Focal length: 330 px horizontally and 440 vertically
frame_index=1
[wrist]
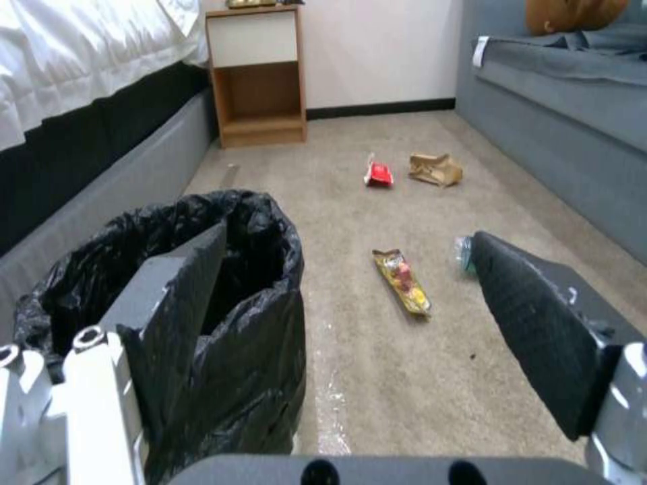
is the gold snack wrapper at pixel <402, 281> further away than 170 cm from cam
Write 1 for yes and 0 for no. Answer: 0
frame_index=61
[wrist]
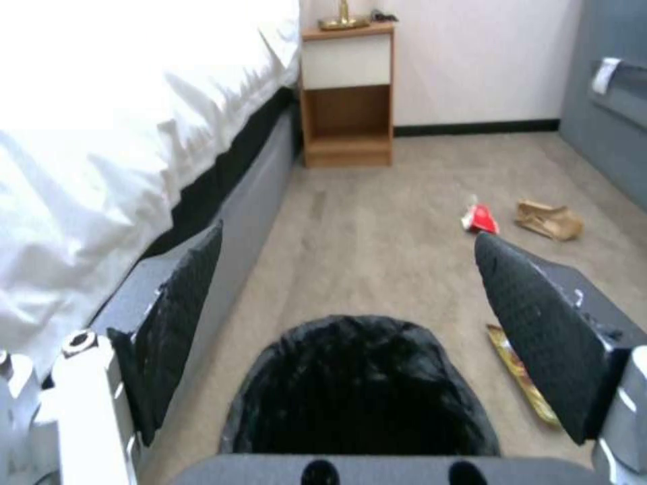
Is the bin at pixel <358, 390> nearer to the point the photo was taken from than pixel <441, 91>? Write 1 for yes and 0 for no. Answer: 1
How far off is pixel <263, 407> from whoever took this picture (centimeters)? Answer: 37.1 cm
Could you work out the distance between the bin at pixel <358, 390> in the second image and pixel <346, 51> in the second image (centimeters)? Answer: 115.2 cm
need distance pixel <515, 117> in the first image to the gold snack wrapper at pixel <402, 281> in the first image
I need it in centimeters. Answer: 80.3 cm
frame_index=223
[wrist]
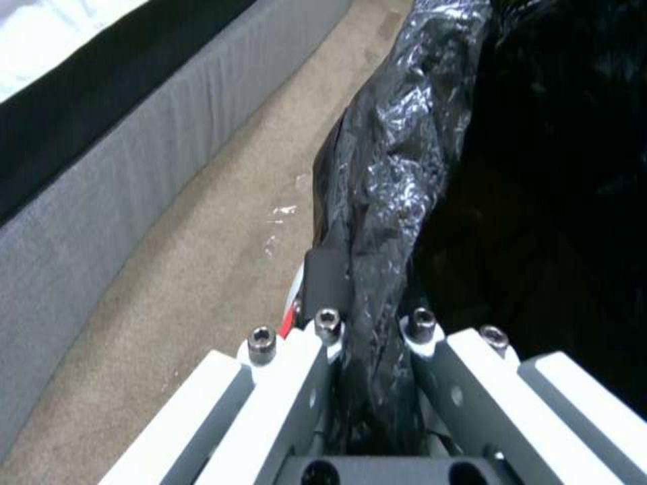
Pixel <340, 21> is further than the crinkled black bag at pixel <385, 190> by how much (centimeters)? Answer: 96.6 cm
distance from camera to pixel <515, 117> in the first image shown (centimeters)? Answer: 118.7 cm
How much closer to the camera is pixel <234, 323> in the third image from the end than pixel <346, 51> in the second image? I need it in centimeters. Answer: 106.5 cm
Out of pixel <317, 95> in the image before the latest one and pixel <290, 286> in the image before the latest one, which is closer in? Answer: pixel <290, 286> in the image before the latest one
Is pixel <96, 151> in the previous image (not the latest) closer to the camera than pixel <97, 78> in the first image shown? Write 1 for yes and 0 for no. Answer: 1
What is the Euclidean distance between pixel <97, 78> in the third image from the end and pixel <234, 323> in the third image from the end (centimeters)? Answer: 68.0 cm
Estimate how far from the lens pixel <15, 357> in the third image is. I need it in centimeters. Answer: 35.0 cm
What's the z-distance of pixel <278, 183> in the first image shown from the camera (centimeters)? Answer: 120.1 cm
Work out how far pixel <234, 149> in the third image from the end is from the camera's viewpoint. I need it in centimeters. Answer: 150.3 cm
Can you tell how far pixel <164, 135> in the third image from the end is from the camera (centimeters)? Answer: 104.5 cm
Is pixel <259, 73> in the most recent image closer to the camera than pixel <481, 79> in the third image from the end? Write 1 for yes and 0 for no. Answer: 1
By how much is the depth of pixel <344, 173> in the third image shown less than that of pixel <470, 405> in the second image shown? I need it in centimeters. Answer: 18.6 cm
